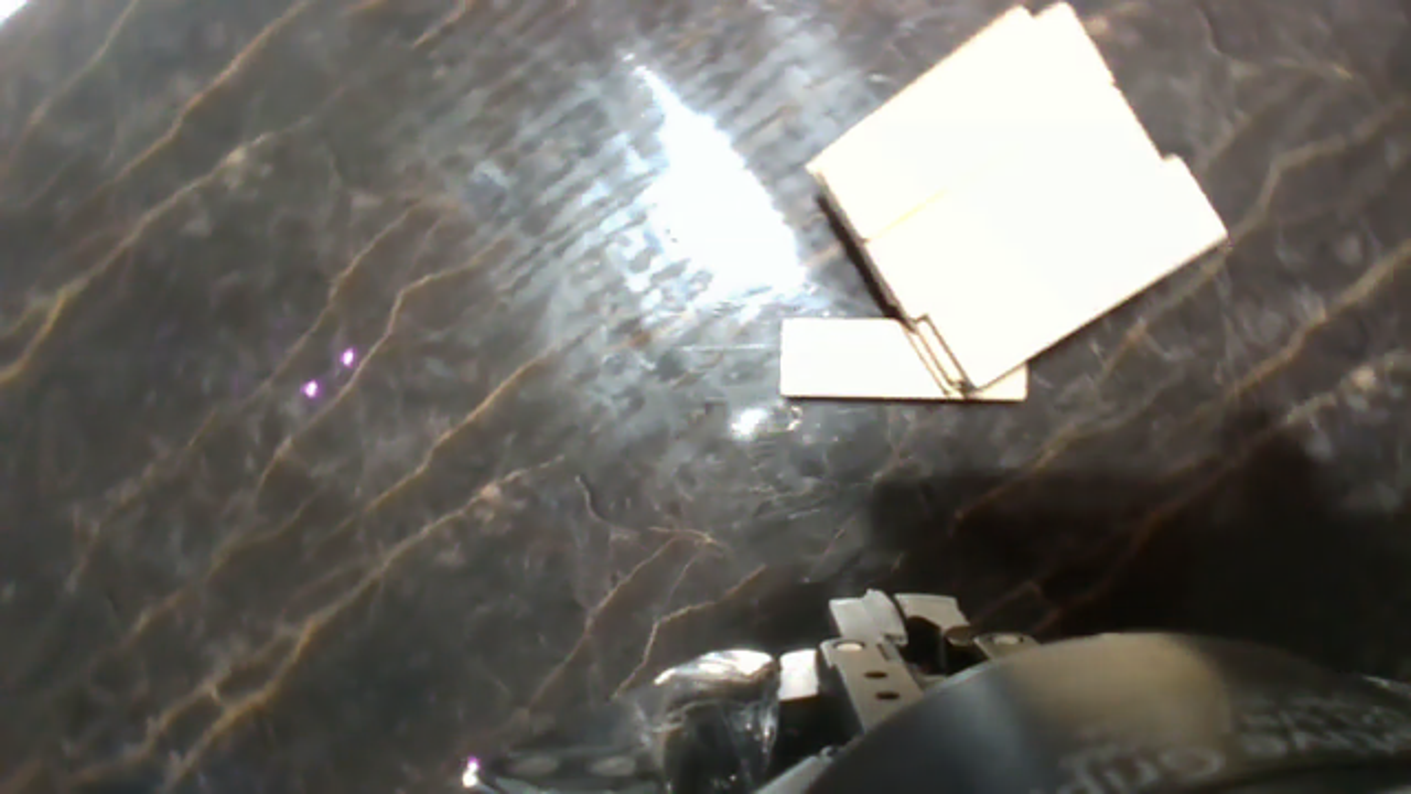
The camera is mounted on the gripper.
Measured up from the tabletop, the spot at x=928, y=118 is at 71 millimetres.
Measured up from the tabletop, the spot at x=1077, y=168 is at 72 millimetres.
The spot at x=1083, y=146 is 72 millimetres above the tabletop.
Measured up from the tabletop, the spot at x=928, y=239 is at 72 millimetres.
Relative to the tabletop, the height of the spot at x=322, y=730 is 0 millimetres.
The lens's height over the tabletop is 344 millimetres.
